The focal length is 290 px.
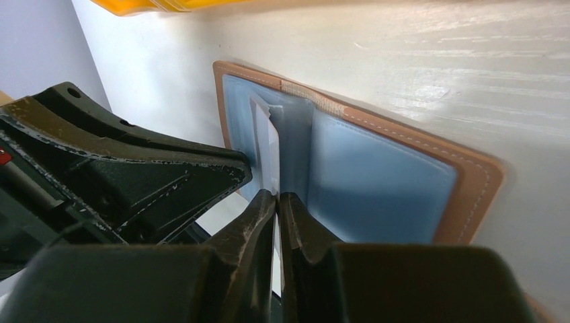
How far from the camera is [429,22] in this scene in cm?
8.8

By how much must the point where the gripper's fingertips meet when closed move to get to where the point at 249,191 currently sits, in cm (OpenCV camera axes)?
(-2.1, 0.4, 5.8)

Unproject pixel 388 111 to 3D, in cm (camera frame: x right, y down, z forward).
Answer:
(4.0, -1.8, 10.9)

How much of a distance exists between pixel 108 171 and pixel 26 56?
0.536m

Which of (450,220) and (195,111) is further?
(195,111)

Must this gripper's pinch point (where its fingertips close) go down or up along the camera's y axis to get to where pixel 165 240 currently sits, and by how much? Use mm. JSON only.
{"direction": "down", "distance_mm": 30}

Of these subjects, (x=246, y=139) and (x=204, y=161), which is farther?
(x=246, y=139)

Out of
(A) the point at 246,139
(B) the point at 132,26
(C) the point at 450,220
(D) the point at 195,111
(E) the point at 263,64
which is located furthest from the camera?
(B) the point at 132,26

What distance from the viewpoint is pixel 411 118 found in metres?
0.103

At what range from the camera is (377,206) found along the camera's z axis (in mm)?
124

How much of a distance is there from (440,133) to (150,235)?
162 millimetres

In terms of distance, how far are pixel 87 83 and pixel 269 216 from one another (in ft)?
2.037

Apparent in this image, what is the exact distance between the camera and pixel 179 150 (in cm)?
17.4

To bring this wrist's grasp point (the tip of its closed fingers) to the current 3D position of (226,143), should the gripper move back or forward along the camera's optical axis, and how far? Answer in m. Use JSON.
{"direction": "forward", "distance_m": 0.069}

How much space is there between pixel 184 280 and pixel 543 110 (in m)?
0.094

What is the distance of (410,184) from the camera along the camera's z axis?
108 mm

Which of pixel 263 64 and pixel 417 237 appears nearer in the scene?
pixel 417 237

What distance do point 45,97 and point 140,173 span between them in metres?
0.063

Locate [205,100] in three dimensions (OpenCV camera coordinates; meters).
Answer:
(-0.060, -0.047, 0.226)

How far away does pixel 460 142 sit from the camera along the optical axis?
9.4 cm

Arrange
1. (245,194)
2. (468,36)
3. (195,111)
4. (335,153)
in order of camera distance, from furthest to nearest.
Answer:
(195,111) > (245,194) > (335,153) > (468,36)

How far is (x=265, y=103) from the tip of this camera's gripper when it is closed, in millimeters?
49

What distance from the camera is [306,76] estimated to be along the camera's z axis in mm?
136

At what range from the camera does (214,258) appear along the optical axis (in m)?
0.038

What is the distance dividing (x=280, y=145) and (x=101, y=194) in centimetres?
10.0

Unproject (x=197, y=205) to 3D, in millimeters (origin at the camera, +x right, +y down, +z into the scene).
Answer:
(-52, 27, 176)

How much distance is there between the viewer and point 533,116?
0.077m
